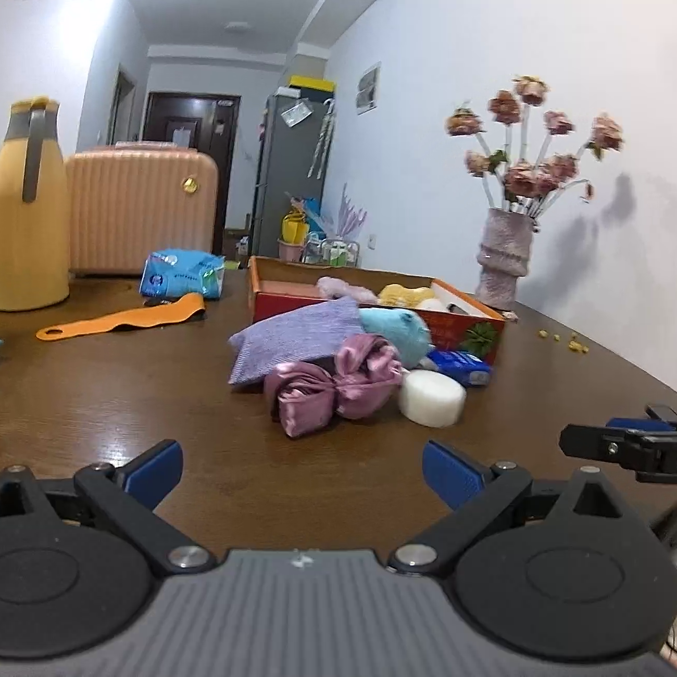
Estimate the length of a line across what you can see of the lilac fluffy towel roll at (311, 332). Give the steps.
Physical span ≈ 12.6 cm
Edge pixels: (236, 359), (359, 316)
Span in the image = √((359 - 236)² + (359 - 316)²) = 130 px
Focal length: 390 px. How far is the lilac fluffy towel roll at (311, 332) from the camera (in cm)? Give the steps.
Distance = focal length × physical span / span in the image = 390 × 12.6 / 130 = 37.8 cm
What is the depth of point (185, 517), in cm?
20.5
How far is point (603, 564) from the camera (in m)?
0.044
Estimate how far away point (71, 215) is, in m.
0.581
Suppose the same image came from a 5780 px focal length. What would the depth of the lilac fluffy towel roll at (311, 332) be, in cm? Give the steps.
Distance = focal length × physical span / span in the image = 5780 × 12.6 / 130 = 560.2 cm
